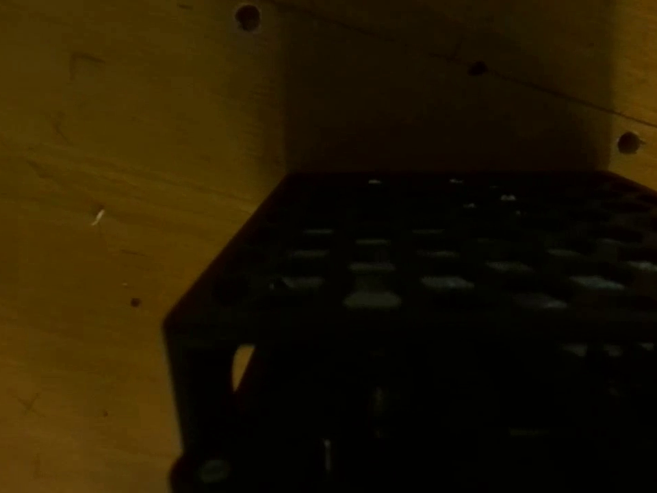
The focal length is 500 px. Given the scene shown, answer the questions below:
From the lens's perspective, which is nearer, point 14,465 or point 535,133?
point 535,133

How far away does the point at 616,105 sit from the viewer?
192 millimetres

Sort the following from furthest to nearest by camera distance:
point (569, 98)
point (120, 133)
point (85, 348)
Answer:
1. point (85, 348)
2. point (120, 133)
3. point (569, 98)

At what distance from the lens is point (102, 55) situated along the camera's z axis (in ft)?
0.67

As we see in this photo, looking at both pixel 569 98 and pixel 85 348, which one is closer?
pixel 569 98

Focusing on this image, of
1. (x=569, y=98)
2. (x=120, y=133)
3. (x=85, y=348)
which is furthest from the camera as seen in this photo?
(x=85, y=348)

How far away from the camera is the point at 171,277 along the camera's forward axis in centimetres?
23.5

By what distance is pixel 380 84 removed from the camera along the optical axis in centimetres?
19.8

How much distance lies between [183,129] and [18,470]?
0.684 ft

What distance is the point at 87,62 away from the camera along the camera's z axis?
0.678 ft

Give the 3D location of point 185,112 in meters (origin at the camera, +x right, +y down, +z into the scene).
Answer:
(-0.058, -0.054, 0.209)

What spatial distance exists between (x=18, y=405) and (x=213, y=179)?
0.16 metres

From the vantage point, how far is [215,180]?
218 mm

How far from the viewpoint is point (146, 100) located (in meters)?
0.21

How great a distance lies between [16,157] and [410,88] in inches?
6.56

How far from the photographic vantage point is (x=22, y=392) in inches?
10.36

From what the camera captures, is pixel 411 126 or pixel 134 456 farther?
pixel 134 456

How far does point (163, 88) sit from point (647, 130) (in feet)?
0.64

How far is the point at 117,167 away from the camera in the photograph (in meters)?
0.22

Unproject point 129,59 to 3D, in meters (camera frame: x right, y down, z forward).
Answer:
(-0.078, -0.073, 0.205)

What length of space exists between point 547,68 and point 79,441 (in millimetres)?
285

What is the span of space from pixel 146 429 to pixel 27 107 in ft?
0.53

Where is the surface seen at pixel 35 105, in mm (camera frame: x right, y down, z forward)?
(-118, -57, 214)
